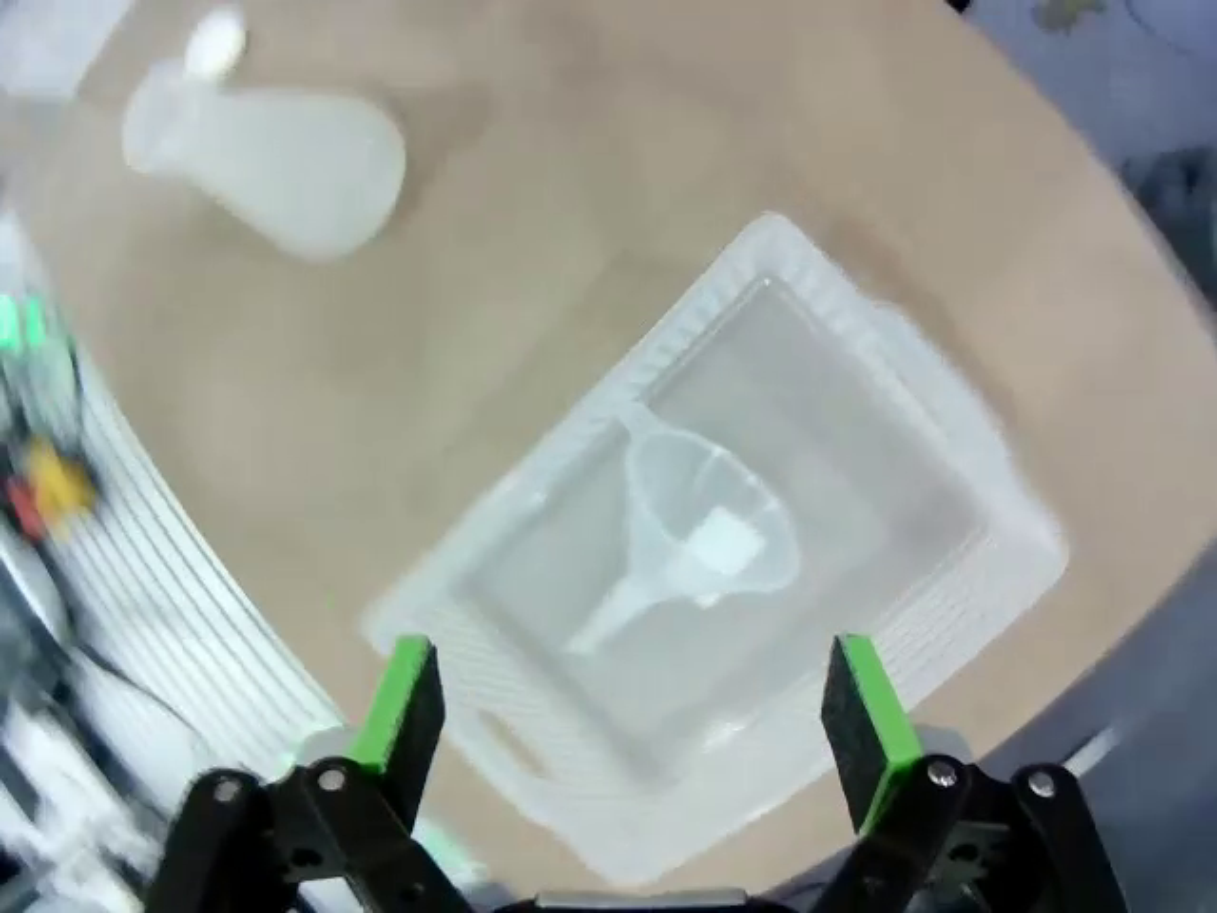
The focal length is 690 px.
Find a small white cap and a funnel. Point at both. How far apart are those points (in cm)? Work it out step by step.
Small white cap: pixel (217, 42), depth ≈ 37.9 cm
Funnel: pixel (708, 527), depth ≈ 37.5 cm
Difference in the image plane ≈ 49.0 cm
Depth difference = 37.9 − 37.5 = 0.4 cm
Total distance = √(difference in the image plane² + depth difference²) = √(49.0² + 0.4²) = 49.0 cm
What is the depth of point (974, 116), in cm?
31.4
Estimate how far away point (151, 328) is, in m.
0.43
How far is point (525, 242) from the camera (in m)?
0.37
